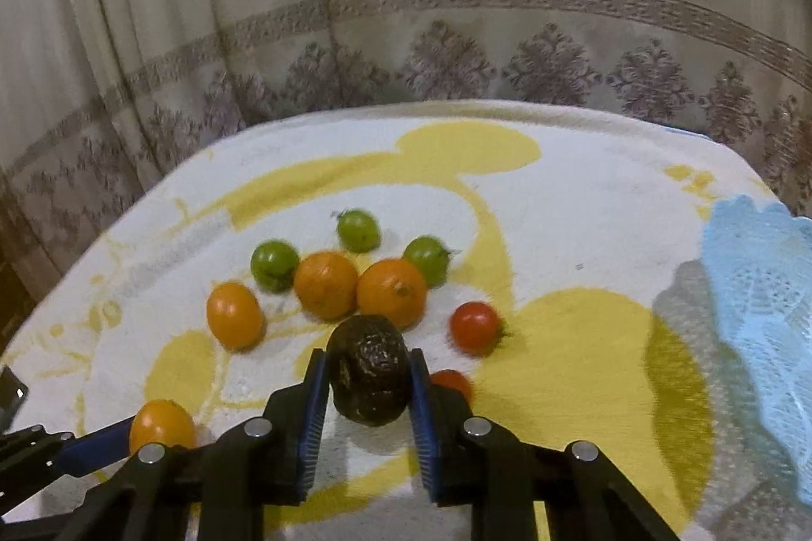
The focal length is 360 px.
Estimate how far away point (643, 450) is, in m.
0.110
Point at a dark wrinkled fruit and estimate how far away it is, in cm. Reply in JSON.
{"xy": [366, 353], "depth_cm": 10.7}
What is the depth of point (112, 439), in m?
0.128
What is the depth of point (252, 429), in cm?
7.6
